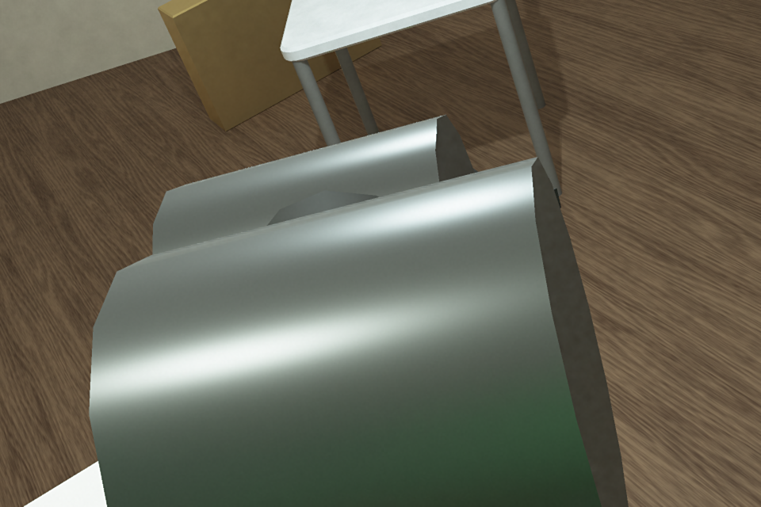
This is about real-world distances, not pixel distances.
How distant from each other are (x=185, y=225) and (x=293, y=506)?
6.35 inches

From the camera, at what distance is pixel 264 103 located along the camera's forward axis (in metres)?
3.069

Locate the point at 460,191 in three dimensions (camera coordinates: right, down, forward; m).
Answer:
(0.016, -0.013, 0.238)

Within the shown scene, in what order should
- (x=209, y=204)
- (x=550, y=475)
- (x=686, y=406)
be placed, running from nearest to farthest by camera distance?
(x=550, y=475), (x=209, y=204), (x=686, y=406)

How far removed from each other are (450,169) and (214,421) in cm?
16.3

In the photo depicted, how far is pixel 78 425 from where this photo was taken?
7.161 feet

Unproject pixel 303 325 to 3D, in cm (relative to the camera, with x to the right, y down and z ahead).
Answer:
(-1.5, 1.4, 22.6)

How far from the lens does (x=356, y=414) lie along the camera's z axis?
0.718 ft

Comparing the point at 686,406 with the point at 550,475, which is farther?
the point at 686,406

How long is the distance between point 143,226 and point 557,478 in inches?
103.27

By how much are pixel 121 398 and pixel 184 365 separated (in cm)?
1.5

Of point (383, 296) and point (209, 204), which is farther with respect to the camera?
point (209, 204)

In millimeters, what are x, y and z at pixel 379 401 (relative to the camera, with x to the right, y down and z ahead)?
(0, 28, 218)

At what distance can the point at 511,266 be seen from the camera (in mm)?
217

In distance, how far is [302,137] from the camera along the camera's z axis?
2872mm

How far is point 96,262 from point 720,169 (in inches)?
56.07

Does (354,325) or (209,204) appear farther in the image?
(209,204)

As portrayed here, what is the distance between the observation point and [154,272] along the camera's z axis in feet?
0.830

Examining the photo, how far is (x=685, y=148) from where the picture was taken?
7.407ft

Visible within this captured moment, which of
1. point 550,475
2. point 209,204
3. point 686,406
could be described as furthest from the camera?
point 686,406

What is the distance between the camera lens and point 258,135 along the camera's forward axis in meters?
2.965

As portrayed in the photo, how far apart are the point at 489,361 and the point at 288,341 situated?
4.0 cm

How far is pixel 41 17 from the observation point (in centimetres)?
367.4
